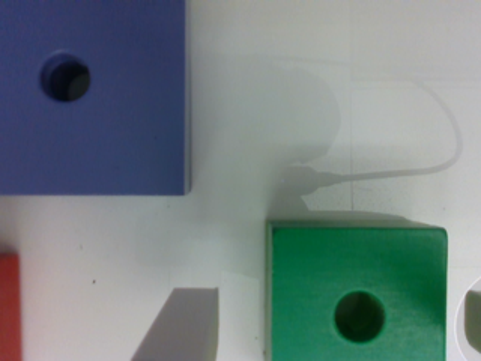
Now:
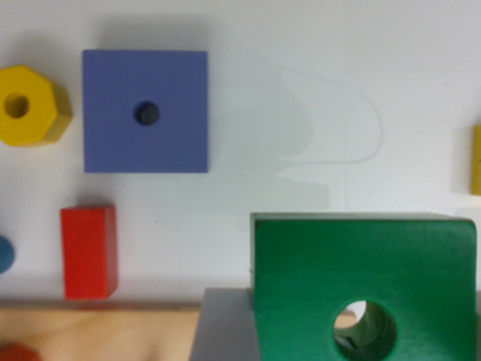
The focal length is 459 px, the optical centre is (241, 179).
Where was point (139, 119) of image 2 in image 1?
[54, 93]
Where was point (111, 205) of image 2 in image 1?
[13, 253]
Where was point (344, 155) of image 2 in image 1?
[431, 167]
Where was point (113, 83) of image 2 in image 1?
[3, 21]
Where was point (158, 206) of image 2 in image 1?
[97, 256]
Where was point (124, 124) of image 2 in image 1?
[21, 100]
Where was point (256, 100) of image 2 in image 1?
[274, 67]
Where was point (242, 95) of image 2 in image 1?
[250, 59]
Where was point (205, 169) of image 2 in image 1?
[181, 189]
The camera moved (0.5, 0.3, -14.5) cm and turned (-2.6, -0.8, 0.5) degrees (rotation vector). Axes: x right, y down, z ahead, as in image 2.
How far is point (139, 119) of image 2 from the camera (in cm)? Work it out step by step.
In image 1: (54, 93)
Lens distortion: small
With the camera's turn undone = (54, 93) rotated by (2.6, 0.8, -0.5) degrees = (59, 73)
Disparity in x = 59 − 139 = -80 px
Pixels from centre = 59 − 241 = -182 px
Depth = (focal length × move right − pixels from centre × move ahead) ÷ disparity = (459 × 0.5 − (-182) × (-14.5)) ÷ (-80) = (229.5 − 2639) ÷ (-80) = -2409.5 ÷ (-80) = 30.1 cm
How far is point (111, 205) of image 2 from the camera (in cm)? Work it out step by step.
In image 1: (13, 253)
Lens distortion: small
With the camera's turn undone = (13, 253) rotated by (2.6, 0.8, -0.5) degrees = (23, 233)
Disparity in x = 23 − 111 = -88 px
Pixels from centre = 23 − 241 = -218 px
Depth = (focal length × move right − pixels from centre × move ahead) ÷ disparity = (459 × 0.5 − (-218) × (-14.5)) ÷ (-88) = (229.5 − 3161) ÷ (-88) = -2931.5 ÷ (-88) = 33.3 cm
